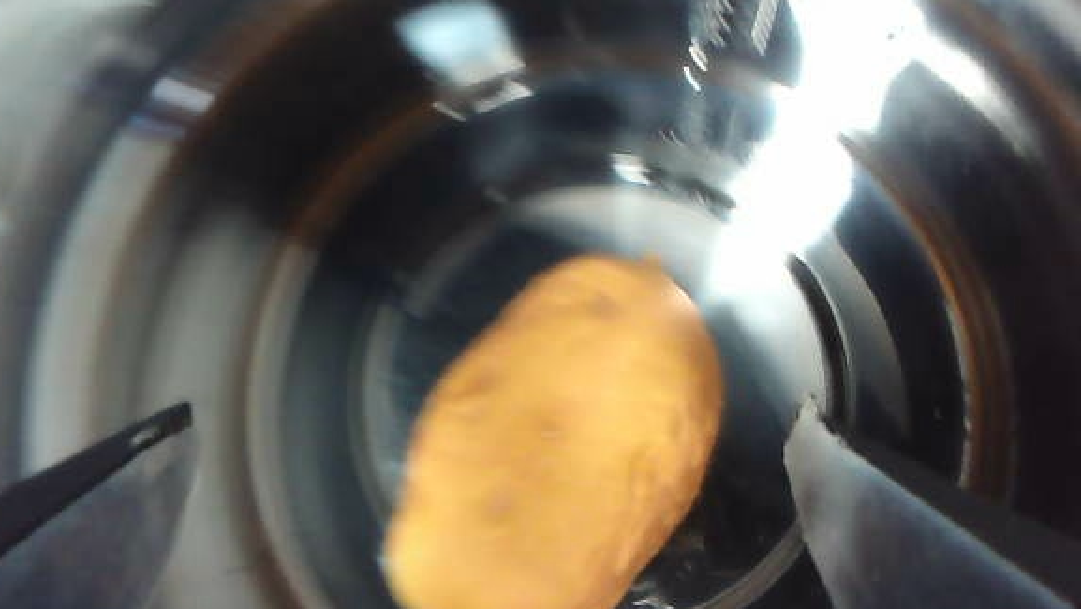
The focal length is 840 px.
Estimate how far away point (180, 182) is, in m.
0.193
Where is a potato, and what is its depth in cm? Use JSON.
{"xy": [562, 443], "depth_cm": 17.0}
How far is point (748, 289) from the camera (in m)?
0.241
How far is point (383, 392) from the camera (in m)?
0.249
